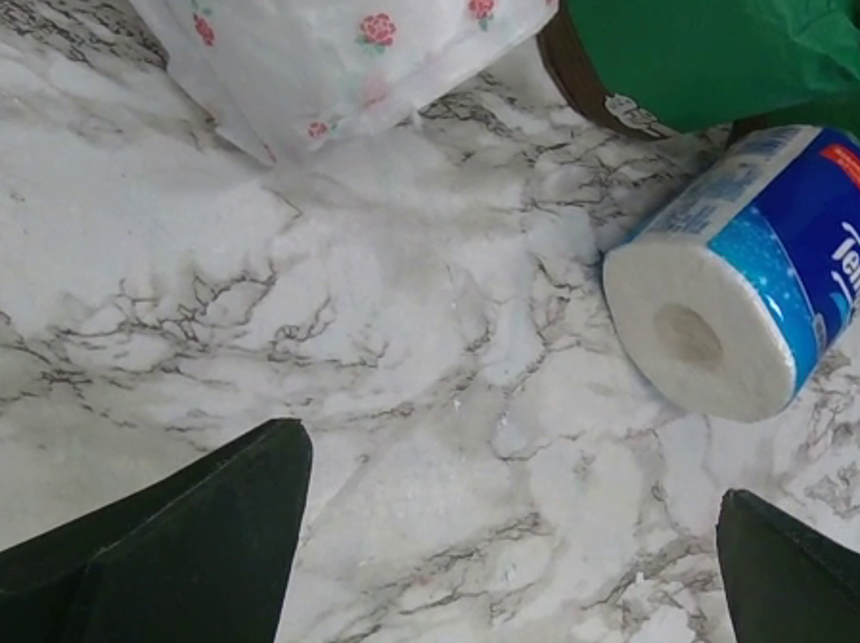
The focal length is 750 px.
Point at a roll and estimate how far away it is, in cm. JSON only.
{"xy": [740, 284], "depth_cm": 31.6}
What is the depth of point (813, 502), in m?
0.536
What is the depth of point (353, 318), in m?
0.316
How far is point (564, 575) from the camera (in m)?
0.405
